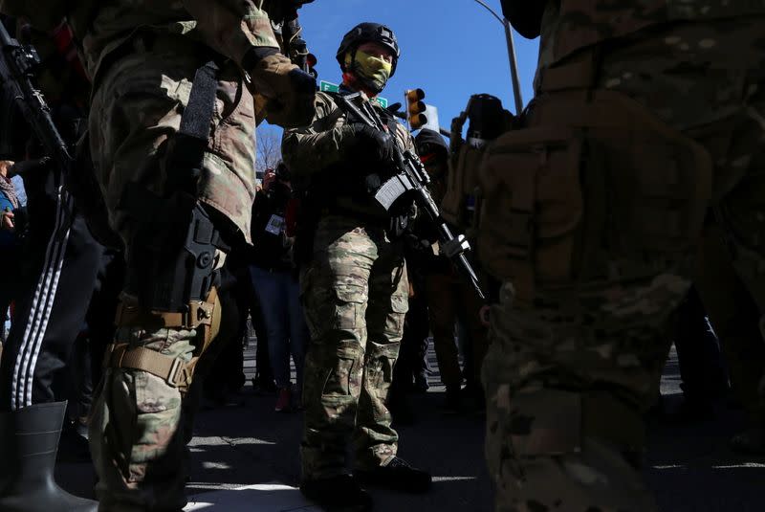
To fit around the tactical helmet, the fingers should spread 0.24 metres.
The physical width of the sneaker at pixel (396,477) comes out to 0.11 metres.
The actual length of the black rifle at pixel (409,187) is close to 0.97 metres.
In the real world, the longest dimension of the sneaker at pixel (396,477) is about 0.27 metres.
The actual length of the camouflage trousers at pixel (350,345) is close to 0.86 metres.
